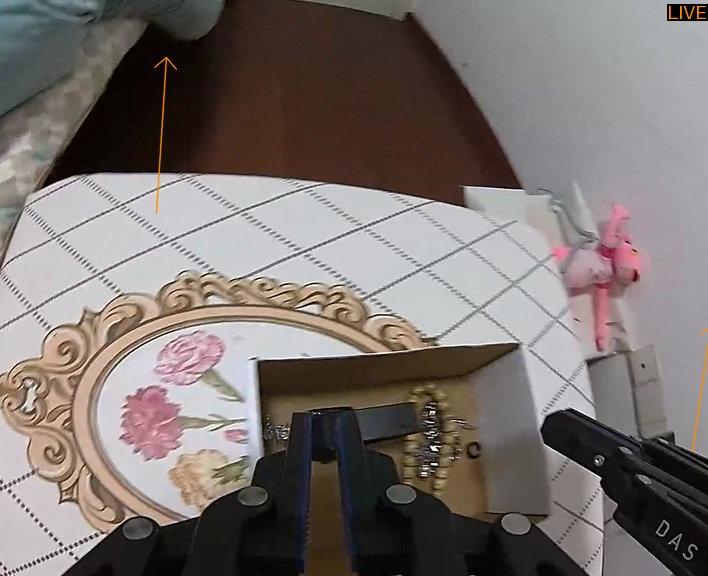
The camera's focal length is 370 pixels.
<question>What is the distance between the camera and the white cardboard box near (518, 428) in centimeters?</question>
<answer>22.7 cm</answer>
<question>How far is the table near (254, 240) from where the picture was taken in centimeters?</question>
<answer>29.2 cm</answer>
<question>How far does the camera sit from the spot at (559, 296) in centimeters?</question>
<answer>37.7 cm</answer>
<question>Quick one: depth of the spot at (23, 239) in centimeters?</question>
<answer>22.6 cm</answer>
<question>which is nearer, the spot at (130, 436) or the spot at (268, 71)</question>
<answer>the spot at (130, 436)</answer>
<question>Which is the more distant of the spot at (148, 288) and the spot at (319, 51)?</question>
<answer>the spot at (319, 51)</answer>
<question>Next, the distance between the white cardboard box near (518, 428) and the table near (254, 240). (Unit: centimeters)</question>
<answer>24.5 cm</answer>
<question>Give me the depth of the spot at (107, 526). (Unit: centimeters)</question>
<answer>16.3 cm</answer>
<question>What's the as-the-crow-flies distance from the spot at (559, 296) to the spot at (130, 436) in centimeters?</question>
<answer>42.9 cm</answer>
